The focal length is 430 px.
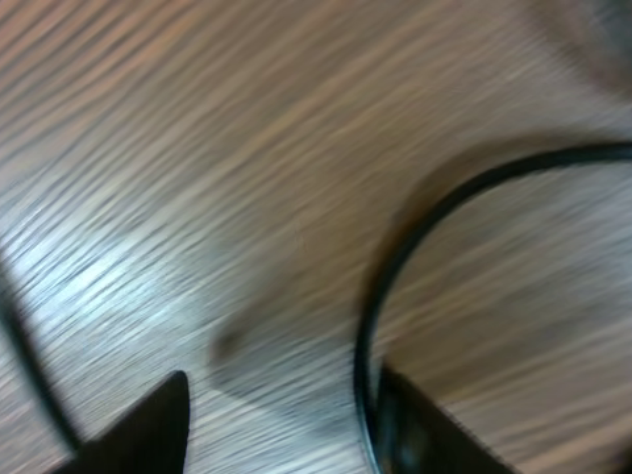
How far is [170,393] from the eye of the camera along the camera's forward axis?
78mm

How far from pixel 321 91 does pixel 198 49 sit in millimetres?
27

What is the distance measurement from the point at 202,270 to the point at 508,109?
7.1cm

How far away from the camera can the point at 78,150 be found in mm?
93

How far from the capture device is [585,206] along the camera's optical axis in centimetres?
8.4

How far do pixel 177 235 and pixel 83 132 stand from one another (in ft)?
0.102

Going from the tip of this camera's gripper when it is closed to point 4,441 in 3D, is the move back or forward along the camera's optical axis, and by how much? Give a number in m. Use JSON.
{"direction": "forward", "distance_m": 0.021}

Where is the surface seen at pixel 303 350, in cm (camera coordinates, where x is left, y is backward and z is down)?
(0.3, -9.8, 2.6)

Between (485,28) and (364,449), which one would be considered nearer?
(485,28)

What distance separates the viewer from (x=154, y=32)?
0.086 meters

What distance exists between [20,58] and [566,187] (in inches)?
4.63

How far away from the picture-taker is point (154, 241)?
0.096m

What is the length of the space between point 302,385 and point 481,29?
0.083m

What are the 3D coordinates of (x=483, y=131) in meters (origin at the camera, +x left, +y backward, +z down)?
(-0.032, -0.083, -0.020)

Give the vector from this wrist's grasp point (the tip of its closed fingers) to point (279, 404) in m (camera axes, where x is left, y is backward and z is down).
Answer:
(0.003, -0.007, 0.006)

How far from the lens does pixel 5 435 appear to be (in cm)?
11.5

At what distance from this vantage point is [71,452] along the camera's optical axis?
0.371ft

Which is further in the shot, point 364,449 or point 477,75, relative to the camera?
point 364,449

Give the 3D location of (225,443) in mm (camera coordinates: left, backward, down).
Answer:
(23, -106, 52)

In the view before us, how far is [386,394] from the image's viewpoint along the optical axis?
91 millimetres

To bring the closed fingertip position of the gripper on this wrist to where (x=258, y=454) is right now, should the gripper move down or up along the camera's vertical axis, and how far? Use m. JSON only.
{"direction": "down", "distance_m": 0.020}

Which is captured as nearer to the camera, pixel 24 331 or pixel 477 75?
pixel 477 75

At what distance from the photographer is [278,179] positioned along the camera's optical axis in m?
0.090

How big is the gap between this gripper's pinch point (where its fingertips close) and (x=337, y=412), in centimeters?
1.4

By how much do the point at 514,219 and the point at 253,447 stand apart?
80 mm
